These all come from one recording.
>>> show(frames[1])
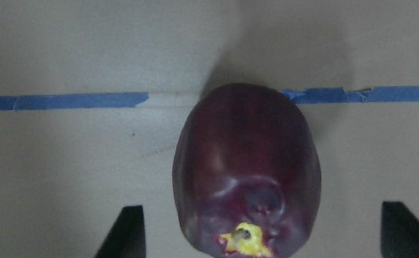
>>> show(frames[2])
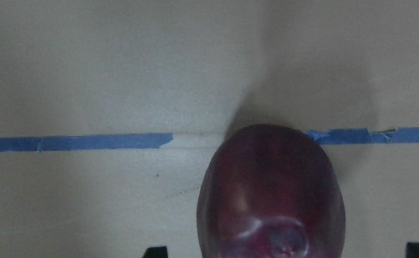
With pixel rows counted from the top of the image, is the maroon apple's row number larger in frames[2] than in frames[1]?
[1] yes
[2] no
[1] yes
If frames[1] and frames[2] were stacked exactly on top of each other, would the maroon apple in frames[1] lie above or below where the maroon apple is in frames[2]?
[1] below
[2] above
[2] above
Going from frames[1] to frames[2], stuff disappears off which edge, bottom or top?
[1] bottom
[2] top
[1] bottom
